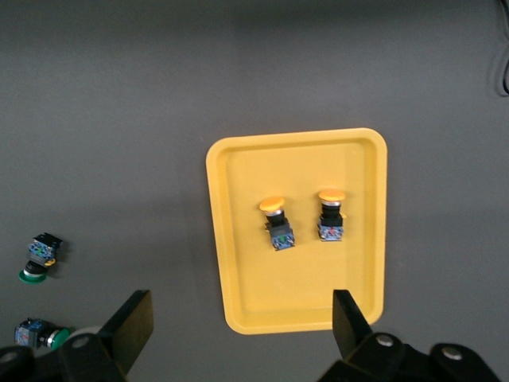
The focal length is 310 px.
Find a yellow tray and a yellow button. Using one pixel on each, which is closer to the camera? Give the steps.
Yellow tray: pixel (276, 290), depth ≈ 53.9 cm
Yellow button: pixel (271, 204), depth ≈ 47.0 cm
Depths: 47.0 < 53.9
Closer to the camera: yellow button
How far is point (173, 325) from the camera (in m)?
0.563
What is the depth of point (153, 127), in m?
0.476
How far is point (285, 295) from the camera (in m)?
0.542
